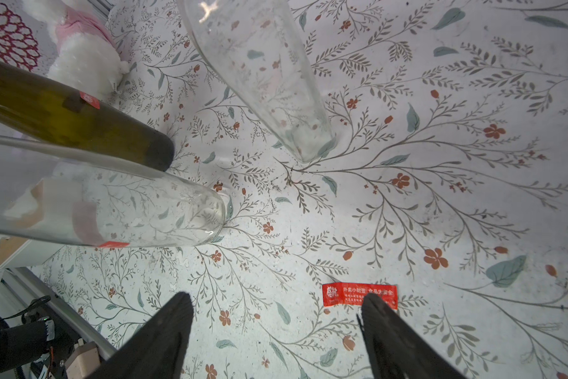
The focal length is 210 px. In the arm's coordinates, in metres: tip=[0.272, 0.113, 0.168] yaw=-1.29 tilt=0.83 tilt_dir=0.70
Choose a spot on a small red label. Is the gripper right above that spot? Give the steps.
Small red label: pixel (89, 100)
Spot straight below the gripper: (336, 273)
Error right in the image ≈ -0.277 m
Error up in the image ≈ 0.195 m
Image right, in the arm's axes = (cos(yaw), sin(yaw)) = (cos(-1.29), sin(-1.29)) = (0.277, -0.961)
Image up, in the arm's axes = (-sin(yaw), cos(yaw)) = (0.961, 0.277)
Move = error right × image right + error up × image up = -0.277 × (0.277, -0.961) + 0.195 × (0.961, 0.277) = (0.111, 0.320) m
Goal = tip + move = (0.272, 0.113) + (0.111, 0.320) = (0.383, 0.433) m
Distance to move = √(0.111² + 0.320²) = 0.339 m
Lined up (within 0.02 m)? 0.339 ≥ 0.02, so no
